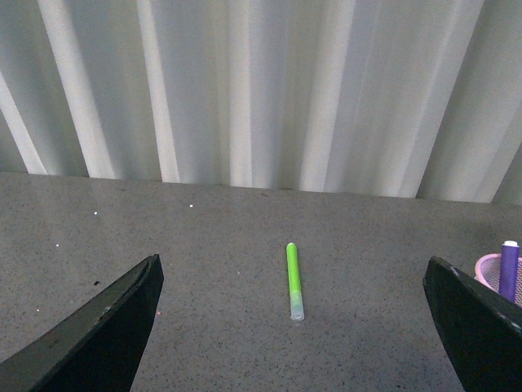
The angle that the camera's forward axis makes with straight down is 59 deg.
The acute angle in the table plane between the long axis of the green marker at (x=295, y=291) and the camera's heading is 1 deg.
